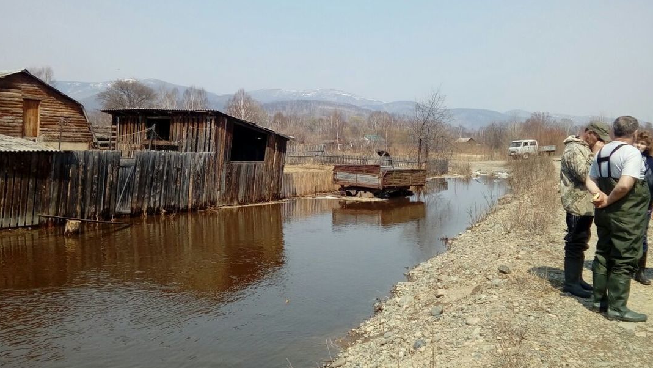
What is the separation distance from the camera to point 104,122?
5888 centimetres

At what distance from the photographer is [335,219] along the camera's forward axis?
1882cm

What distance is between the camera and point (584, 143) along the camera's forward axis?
5.91 metres

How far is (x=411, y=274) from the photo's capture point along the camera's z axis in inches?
416

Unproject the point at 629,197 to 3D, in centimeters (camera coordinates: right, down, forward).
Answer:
(341, 15, 493)

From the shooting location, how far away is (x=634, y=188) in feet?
16.1

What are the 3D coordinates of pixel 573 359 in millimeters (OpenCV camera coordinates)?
(2456, 1737, 4372)

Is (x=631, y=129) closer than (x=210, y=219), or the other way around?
(x=631, y=129)

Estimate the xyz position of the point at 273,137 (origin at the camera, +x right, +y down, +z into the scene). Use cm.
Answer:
(-275, -239, 2230)

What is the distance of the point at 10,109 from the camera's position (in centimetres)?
2079

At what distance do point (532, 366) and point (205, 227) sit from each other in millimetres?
12911

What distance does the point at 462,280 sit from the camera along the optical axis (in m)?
8.49

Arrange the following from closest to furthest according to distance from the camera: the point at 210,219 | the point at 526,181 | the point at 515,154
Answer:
the point at 210,219, the point at 526,181, the point at 515,154

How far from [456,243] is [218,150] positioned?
36.5 ft

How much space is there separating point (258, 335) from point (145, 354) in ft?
5.71

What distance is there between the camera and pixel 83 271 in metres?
9.95

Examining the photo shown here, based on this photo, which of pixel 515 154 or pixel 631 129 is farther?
pixel 515 154

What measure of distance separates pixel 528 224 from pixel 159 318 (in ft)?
30.0

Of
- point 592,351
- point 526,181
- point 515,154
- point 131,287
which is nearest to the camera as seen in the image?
point 592,351

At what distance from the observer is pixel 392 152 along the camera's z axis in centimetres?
5549

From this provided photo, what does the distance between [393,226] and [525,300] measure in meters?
11.3

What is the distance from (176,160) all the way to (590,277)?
49.7 feet

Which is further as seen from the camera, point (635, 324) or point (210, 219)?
point (210, 219)
